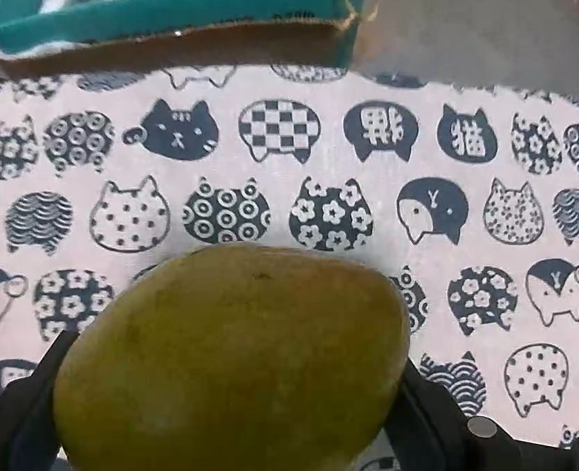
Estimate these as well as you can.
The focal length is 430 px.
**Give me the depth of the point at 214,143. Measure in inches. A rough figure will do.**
8

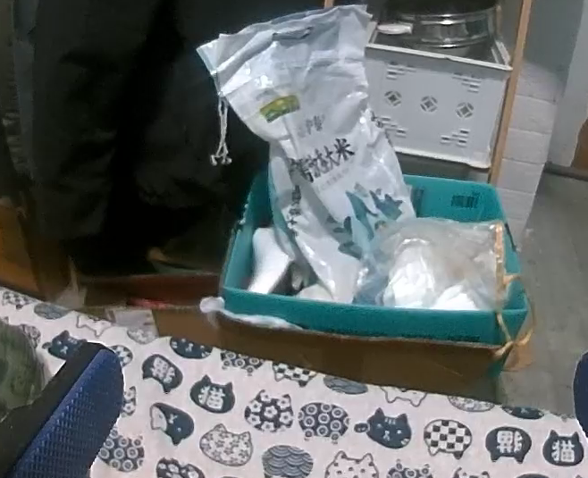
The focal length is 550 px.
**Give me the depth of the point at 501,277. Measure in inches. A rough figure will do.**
22

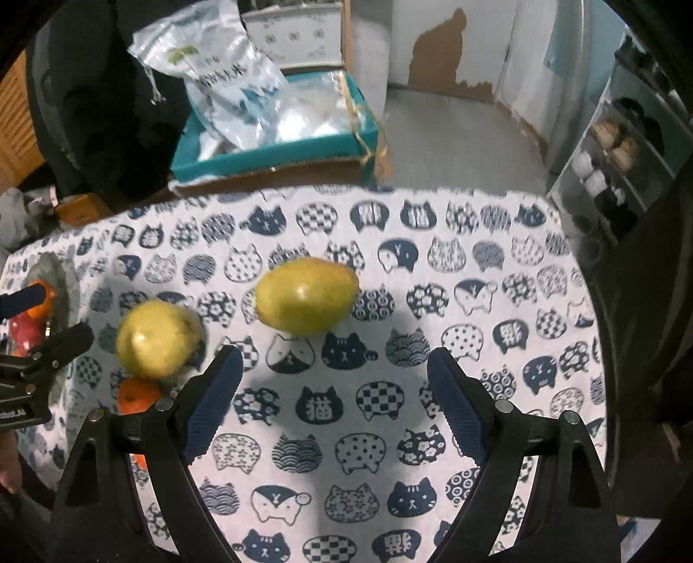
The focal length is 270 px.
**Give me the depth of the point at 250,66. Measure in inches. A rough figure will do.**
15

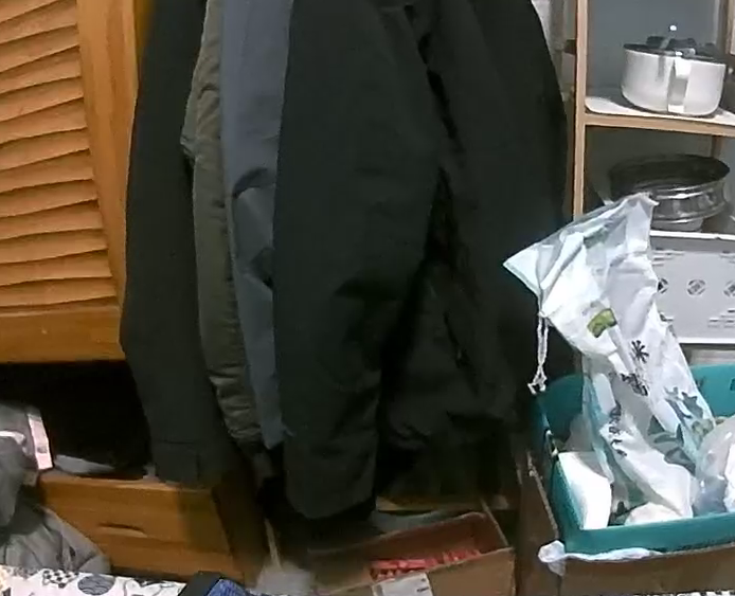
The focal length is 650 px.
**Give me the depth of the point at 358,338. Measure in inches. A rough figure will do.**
25

